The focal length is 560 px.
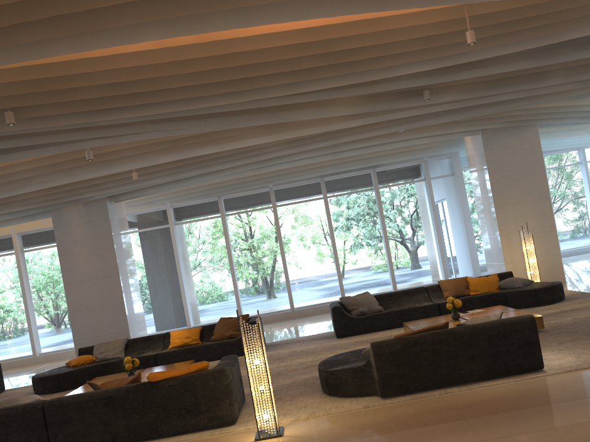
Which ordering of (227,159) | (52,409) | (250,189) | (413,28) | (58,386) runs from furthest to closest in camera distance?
(250,189) > (227,159) > (58,386) > (413,28) > (52,409)

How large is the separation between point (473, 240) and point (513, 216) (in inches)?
97.8

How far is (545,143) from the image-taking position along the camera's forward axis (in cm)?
1740

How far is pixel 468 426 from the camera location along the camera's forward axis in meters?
4.33

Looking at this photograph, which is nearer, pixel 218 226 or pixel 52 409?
pixel 52 409

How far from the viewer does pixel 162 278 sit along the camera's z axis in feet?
48.8

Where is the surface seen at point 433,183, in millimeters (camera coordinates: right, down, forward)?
(3695, -1001, 14874)

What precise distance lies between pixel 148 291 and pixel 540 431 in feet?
40.3

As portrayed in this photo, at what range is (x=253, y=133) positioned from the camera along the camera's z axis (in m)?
9.09

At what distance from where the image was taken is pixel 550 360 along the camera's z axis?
5809mm

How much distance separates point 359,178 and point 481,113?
16.9 feet

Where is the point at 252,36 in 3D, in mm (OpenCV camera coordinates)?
(-451, -1963, 6065)

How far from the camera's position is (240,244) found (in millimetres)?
14876

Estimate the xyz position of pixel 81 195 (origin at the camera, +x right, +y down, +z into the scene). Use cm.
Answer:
(-427, -50, 1129)

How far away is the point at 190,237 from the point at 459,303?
8.63 metres

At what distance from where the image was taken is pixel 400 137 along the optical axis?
438 inches

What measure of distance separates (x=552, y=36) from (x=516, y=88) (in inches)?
80.7

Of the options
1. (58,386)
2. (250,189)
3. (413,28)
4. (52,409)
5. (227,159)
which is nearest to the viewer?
(52,409)

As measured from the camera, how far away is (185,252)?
14886 mm

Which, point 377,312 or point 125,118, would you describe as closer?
point 125,118

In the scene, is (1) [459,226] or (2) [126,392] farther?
(1) [459,226]

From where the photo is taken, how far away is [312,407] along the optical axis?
565 centimetres

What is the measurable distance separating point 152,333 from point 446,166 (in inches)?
355
